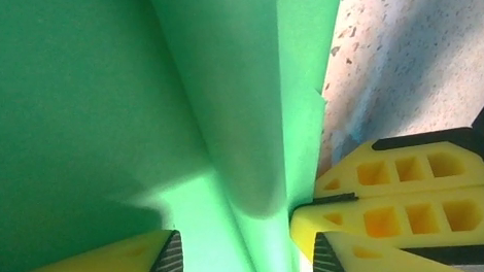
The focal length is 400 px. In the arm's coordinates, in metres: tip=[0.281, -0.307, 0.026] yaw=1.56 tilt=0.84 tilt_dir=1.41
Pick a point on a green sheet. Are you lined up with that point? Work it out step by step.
Green sheet: pixel (60, 133)
Spot straight below the gripper: (205, 216)
Gap right in the image ≈ -0.026 m
Gap up in the image ≈ 0.042 m
Image right, in the arm's axes = (cos(yaw), sin(yaw)) = (cos(1.56), sin(1.56)) = (0.011, 1.000)
Image up, in the arm's axes = (-sin(yaw), cos(yaw)) = (-1.000, 0.011)
Move = gap right * image right + gap up * image up = -0.026 * (0.011, 1.000) + 0.042 * (-1.000, 0.011) = (-0.042, -0.026) m
New position = tip + move = (0.281, -0.307) + (-0.042, -0.026) = (0.239, -0.333) m
Length of the move = sqrt((-0.042)^2 + (-0.026)^2) = 0.049 m
Lined up (within 0.02 m)? 0.049 >= 0.02, so no
